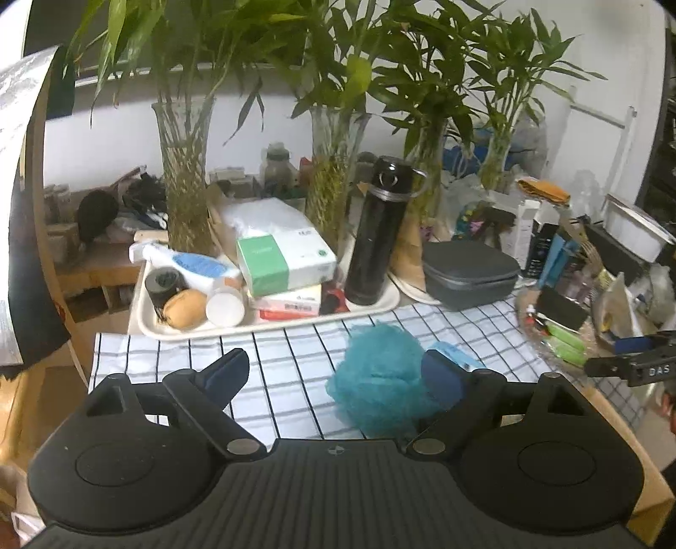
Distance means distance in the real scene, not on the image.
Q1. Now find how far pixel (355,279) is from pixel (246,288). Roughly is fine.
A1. 17 centimetres

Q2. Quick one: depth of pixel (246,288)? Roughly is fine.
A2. 45 centimetres

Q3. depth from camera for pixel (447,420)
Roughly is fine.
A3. 7 centimetres

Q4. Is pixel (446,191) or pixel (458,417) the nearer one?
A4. pixel (458,417)

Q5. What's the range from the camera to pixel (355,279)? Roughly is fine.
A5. 51 centimetres

